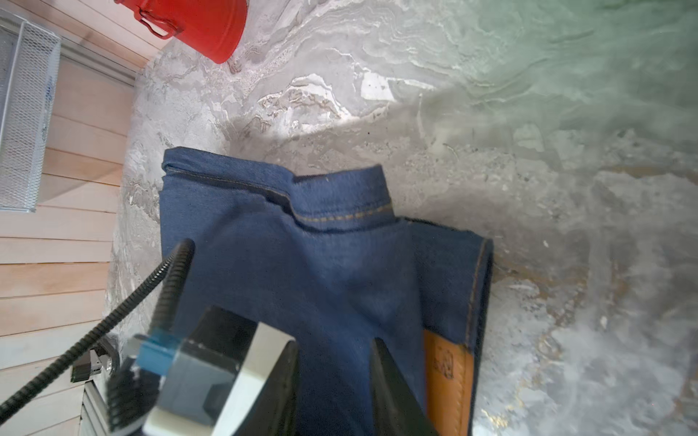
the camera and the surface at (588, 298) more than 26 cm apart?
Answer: No.
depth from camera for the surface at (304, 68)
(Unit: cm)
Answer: About 24.6 cm.
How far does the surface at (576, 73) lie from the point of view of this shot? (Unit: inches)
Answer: About 4.9 in.
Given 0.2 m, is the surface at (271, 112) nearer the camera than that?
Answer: No.
